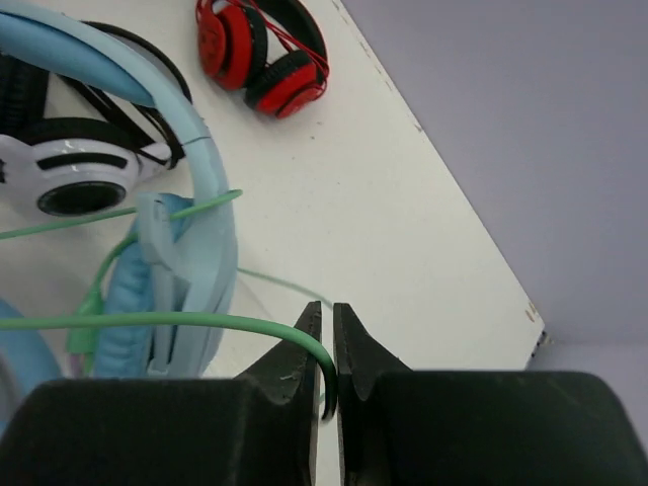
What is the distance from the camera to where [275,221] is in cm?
48.5

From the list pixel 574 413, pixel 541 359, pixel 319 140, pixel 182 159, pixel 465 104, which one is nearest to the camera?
pixel 574 413

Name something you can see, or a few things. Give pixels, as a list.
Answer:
- thin green cable (152, 322)

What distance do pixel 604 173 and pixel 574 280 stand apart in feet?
0.68

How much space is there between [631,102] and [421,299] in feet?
1.18

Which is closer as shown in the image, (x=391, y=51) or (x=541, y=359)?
(x=391, y=51)

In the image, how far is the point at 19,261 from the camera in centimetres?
34.3

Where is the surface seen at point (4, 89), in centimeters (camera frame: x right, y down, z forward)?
(-23.1, -11.1, 28.0)

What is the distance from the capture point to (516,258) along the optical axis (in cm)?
70.9

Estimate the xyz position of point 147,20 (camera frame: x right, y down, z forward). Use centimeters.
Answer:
(-20.5, -25.4, 44.5)

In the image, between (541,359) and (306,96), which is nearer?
(306,96)

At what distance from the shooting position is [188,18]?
47.3cm

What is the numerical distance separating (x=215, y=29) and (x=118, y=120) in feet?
0.45

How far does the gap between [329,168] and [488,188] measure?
0.954ft

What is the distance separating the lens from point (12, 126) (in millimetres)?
289

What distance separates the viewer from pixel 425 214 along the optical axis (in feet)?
2.07

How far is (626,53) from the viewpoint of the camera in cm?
45.1

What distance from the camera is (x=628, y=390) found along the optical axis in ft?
1.99
